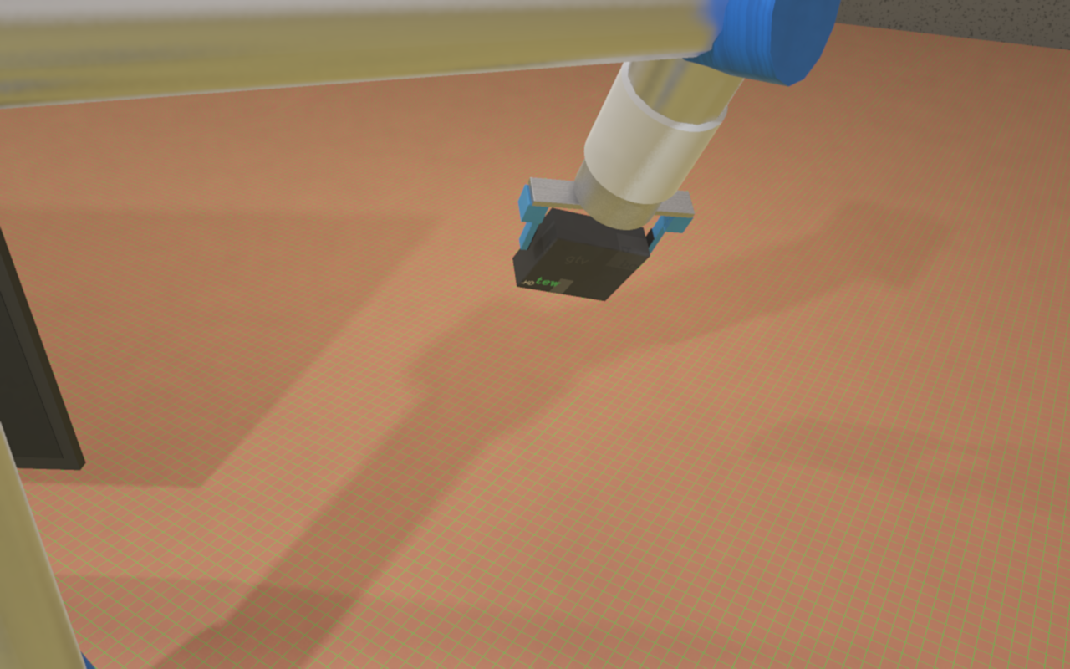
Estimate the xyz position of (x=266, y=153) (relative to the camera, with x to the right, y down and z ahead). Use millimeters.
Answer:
(-471, -317, 1466)

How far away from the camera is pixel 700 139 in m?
0.518

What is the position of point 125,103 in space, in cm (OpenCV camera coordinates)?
(-83.8, -47.4, 171.5)

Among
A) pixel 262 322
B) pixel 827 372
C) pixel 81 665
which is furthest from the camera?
pixel 262 322

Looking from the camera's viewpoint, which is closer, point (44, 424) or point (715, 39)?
point (715, 39)

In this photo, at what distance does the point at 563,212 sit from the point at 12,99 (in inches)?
16.05

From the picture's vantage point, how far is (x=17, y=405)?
1.855ft

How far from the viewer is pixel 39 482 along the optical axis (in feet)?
2.442

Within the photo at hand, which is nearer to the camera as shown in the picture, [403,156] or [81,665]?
[81,665]

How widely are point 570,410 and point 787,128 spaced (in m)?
0.997

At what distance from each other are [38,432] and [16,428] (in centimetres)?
1.5

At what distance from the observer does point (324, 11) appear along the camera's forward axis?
31.5 cm

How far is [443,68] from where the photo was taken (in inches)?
14.41

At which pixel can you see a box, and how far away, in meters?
(579, 257), 0.648 meters

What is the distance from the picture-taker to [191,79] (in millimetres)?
309

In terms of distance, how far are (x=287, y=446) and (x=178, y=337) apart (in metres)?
0.258

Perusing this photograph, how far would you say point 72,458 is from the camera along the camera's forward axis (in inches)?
23.20

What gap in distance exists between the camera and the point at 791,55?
0.445 m
